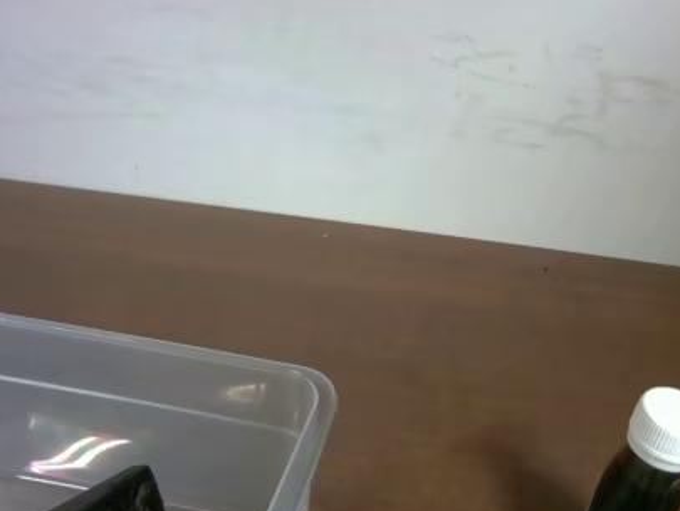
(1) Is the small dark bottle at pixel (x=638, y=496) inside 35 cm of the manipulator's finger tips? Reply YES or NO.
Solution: YES
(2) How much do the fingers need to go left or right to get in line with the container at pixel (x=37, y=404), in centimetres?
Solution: 18.8 cm to the left
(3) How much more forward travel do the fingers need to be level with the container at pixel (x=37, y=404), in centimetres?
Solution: 14.3 cm
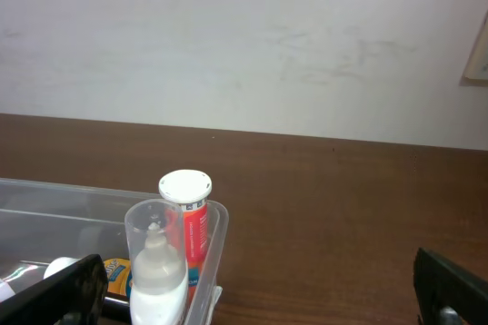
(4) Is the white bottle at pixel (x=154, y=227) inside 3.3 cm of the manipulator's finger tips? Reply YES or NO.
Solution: NO
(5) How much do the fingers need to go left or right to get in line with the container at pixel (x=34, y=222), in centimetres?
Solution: 20.2 cm to the left
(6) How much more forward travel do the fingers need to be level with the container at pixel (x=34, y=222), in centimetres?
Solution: 15.3 cm
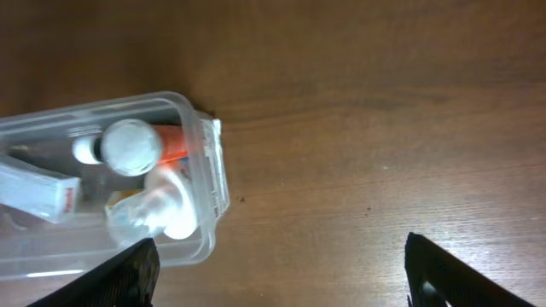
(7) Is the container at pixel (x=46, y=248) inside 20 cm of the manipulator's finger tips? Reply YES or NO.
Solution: NO
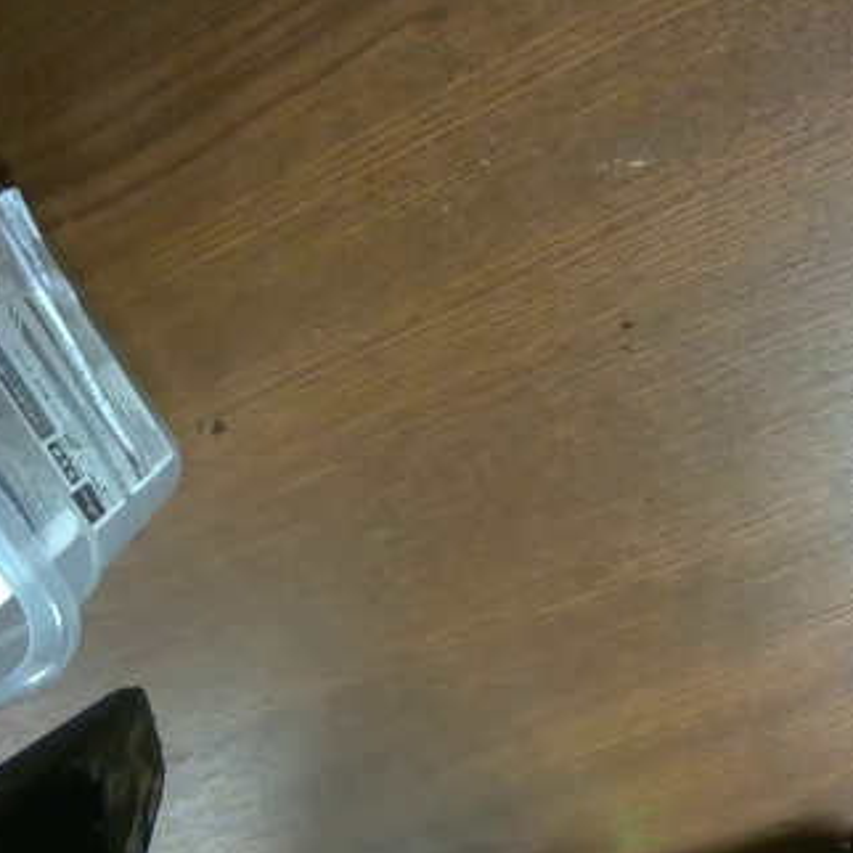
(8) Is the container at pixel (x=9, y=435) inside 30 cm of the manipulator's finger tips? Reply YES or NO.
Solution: YES
